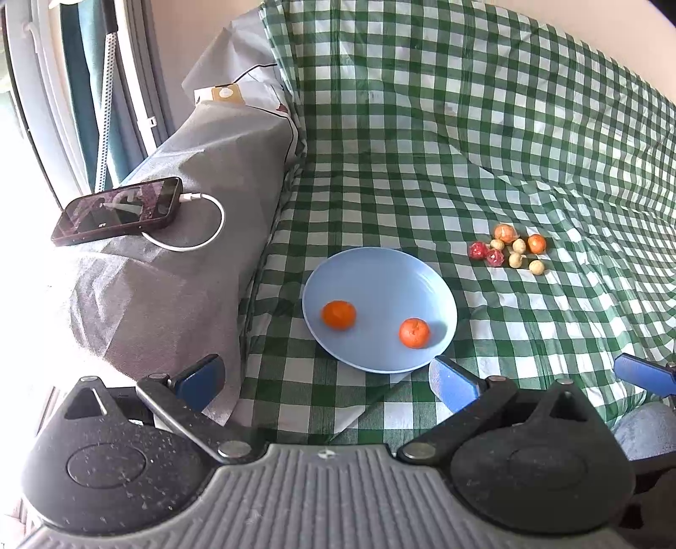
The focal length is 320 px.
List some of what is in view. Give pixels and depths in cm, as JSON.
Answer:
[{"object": "phone", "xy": [118, 211], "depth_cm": 26.0}, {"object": "grey covered armrest", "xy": [190, 262], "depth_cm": 27.2}, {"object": "light blue plate", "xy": [380, 275], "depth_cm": 43.0}]

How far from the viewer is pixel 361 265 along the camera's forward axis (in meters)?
0.435

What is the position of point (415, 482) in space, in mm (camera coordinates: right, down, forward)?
(16, 38, 50)

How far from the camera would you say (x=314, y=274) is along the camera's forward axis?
404 millimetres

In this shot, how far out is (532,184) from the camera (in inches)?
23.68

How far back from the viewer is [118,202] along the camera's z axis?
269 mm

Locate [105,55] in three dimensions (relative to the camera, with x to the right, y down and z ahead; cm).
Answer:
(-46.8, -47.4, 39.9)

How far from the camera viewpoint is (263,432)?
0.293 metres

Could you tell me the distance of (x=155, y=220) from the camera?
25.5cm

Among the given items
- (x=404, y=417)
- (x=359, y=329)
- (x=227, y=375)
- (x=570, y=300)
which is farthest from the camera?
(x=570, y=300)

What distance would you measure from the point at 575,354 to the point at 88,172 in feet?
3.872

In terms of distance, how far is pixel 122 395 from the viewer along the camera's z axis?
0.265 feet

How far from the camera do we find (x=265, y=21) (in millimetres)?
482

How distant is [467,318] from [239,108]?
0.486 m

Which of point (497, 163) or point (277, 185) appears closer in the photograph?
point (277, 185)

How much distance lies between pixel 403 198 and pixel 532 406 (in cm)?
53.4

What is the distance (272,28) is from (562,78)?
68.1cm

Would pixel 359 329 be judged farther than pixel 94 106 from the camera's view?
No
